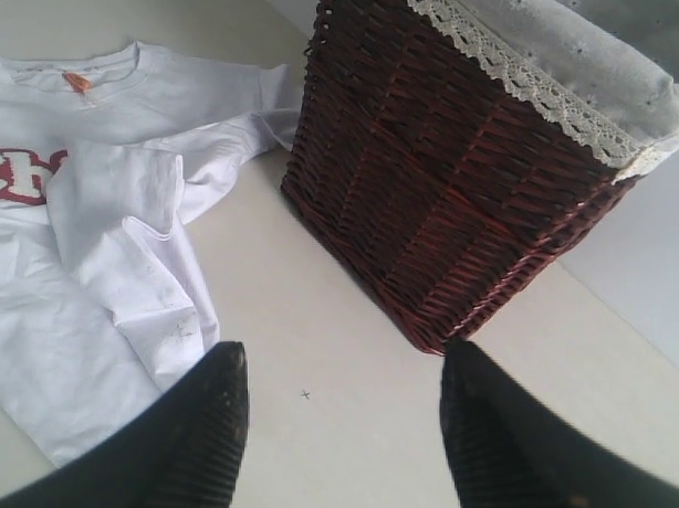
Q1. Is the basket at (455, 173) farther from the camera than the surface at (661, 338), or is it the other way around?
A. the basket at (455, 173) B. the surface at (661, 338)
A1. B

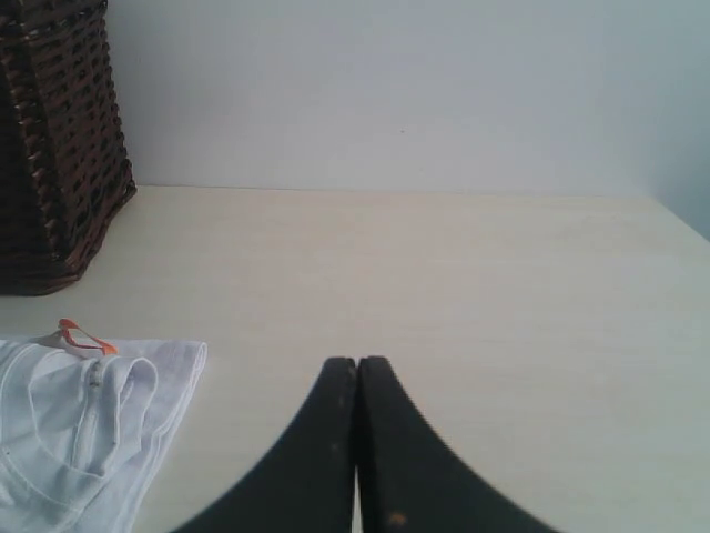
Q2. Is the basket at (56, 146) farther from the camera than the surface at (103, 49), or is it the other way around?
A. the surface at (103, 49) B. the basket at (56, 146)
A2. A

